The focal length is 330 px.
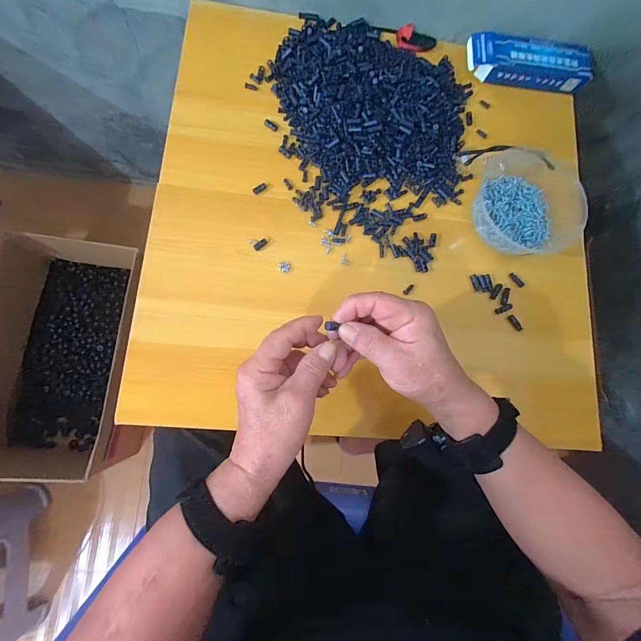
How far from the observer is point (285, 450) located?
0.250 metres

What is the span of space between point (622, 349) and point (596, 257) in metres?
0.238

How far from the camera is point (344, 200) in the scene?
1.435 feet

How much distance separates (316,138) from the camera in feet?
1.446

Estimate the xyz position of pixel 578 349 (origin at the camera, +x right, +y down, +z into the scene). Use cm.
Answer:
(34.3, 3.9, 43.4)

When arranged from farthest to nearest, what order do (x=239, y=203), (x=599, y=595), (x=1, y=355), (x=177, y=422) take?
1. (x=1, y=355)
2. (x=239, y=203)
3. (x=177, y=422)
4. (x=599, y=595)

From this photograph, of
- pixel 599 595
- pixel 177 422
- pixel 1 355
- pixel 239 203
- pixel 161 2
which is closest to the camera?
pixel 599 595

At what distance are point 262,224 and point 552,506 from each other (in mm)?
417

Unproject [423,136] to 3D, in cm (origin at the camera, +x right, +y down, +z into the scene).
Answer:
(13.7, -24.5, 43.6)

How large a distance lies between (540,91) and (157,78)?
0.652 meters

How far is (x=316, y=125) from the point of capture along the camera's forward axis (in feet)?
1.440

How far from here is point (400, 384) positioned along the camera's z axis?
0.270 m

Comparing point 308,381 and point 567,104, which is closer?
point 308,381

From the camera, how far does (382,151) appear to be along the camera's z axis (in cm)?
43.3

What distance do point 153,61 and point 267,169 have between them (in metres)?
0.364

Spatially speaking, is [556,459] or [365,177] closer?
[556,459]

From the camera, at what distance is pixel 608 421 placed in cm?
76.7

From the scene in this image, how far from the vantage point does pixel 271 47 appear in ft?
1.509

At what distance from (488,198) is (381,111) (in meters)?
0.183

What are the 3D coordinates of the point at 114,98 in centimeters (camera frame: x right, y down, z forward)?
(-42.0, -45.1, 66.5)

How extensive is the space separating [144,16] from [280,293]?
50.1 centimetres

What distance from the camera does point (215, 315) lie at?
39.8 cm
